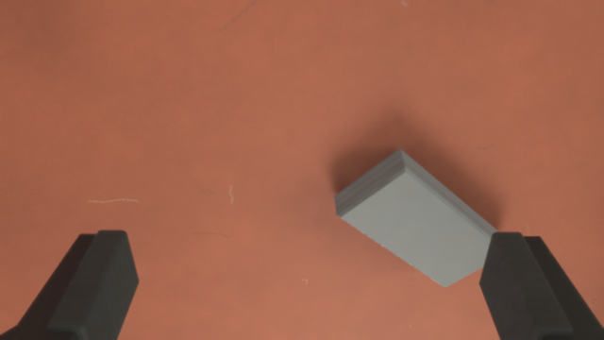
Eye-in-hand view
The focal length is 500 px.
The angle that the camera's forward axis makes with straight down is 42 degrees.
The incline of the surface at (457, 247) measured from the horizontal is 0 degrees.
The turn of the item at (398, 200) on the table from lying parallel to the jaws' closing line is 45 degrees.
